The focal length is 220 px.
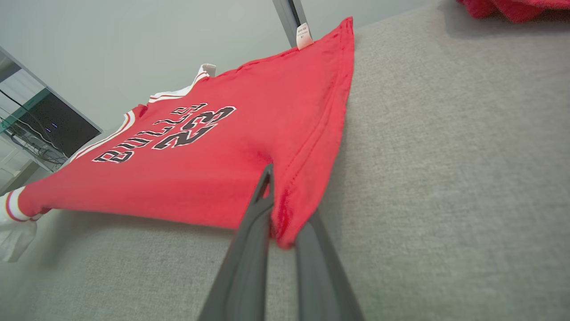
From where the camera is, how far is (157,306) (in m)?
0.15

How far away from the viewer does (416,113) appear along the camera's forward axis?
0.524 ft

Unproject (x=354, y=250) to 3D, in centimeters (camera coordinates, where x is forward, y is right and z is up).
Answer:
(11.9, 3.9, -5.2)

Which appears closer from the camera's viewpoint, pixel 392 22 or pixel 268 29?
pixel 392 22

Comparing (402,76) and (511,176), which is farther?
(402,76)

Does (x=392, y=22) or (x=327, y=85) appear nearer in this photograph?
(x=327, y=85)

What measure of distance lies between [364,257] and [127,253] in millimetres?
200

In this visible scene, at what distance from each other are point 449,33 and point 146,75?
0.86 m

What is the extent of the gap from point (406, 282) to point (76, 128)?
2.41m

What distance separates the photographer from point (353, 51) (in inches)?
9.87

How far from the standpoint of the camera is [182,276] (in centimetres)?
15.3

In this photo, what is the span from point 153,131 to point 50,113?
2101mm

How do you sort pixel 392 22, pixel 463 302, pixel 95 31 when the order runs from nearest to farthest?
pixel 463 302 → pixel 392 22 → pixel 95 31

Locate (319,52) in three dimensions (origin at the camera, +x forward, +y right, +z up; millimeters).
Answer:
(270, 45, 130)

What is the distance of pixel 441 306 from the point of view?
0.302 feet

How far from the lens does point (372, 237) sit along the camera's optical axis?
12.0cm

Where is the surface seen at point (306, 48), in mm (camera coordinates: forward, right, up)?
(305, 31, 152)

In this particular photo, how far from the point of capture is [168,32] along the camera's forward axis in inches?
25.05

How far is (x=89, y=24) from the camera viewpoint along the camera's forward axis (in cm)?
64.2

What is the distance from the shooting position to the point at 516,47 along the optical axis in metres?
0.17

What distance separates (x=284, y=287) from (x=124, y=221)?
0.625ft

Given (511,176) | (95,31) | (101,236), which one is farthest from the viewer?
(95,31)

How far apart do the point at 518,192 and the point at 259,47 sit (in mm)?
659
